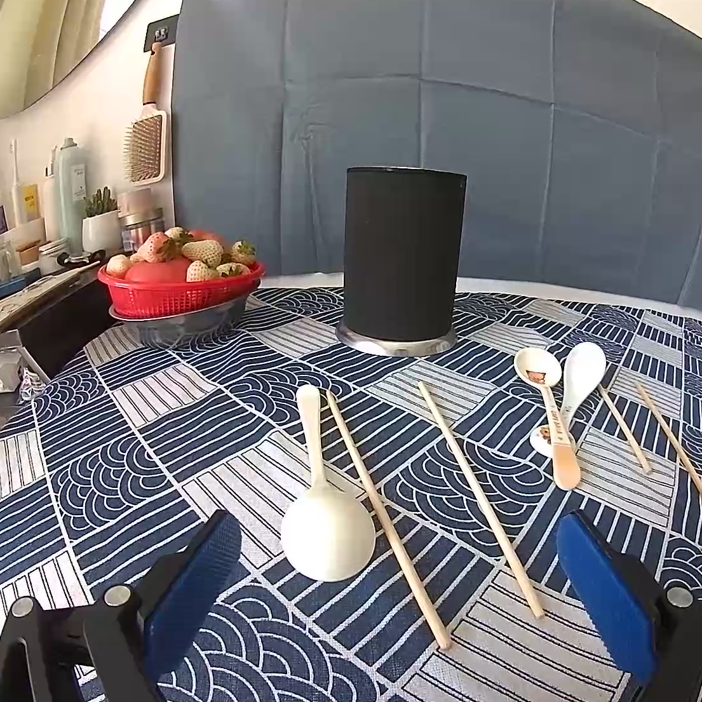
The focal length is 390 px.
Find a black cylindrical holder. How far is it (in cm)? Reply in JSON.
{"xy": [403, 215], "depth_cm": 28.2}
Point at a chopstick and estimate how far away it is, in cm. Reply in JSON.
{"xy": [452, 441], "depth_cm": 23.1}
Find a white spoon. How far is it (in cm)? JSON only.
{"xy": [328, 533], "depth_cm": 15.3}
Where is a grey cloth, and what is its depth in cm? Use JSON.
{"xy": [607, 140], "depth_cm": 45.6}
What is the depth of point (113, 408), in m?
0.242
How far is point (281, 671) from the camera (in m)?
0.112
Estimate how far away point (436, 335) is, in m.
0.346
